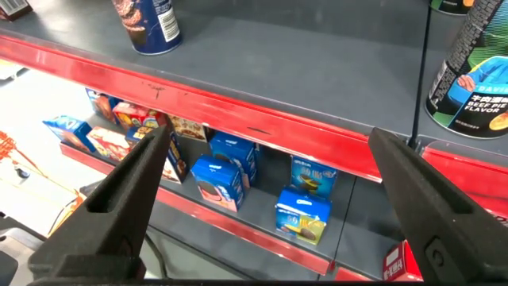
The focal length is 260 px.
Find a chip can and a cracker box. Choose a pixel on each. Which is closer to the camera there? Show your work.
Chip can: pixel (147, 15), depth: about 29.2 cm
Cracker box: pixel (217, 175), depth: about 53.6 cm
Compare the depths: 29.2 < 53.6
Closer to the camera: chip can
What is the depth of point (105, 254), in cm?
6.8
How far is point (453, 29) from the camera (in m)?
0.32
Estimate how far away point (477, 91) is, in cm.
19.4
